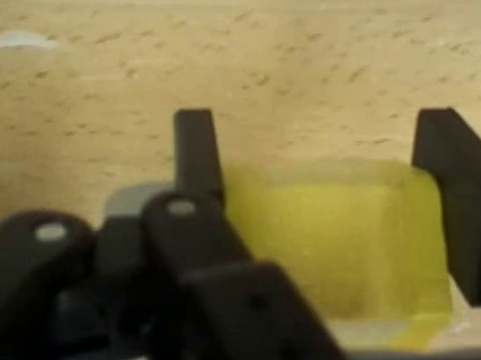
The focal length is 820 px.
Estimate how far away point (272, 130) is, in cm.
22.0
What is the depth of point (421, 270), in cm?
14.9
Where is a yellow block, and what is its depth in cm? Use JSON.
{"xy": [338, 217], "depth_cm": 15.0}
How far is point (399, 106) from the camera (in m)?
0.22
